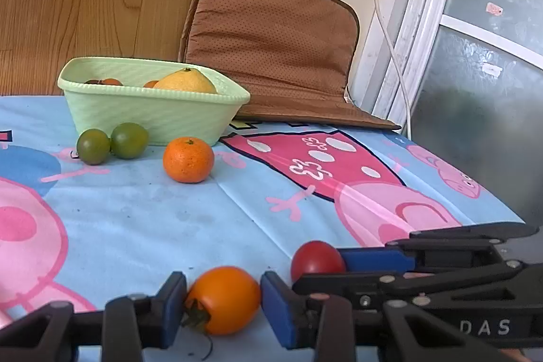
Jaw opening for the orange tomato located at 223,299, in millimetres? Best guess: 30 millimetres.
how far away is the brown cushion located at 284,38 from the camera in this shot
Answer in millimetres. Its depth is about 571 millimetres.
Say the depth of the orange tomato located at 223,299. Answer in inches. Around 5.6 inches.
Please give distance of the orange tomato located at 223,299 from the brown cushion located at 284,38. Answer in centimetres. The distance is about 54.6 centimetres.
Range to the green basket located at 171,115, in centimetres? Roughly 29.4 centimetres.
